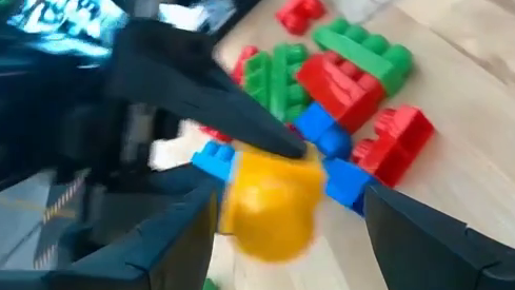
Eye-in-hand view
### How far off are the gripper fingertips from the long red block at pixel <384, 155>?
About 18.1 centimetres from the long red block at pixel <384, 155>.

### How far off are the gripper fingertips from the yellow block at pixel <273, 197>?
About 0.8 centimetres from the yellow block at pixel <273, 197>.

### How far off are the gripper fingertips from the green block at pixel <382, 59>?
About 24.8 centimetres from the green block at pixel <382, 59>.

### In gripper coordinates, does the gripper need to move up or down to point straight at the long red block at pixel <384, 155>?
For pointing at the long red block at pixel <384, 155>, the required vertical shift in the gripper's own frame is down.

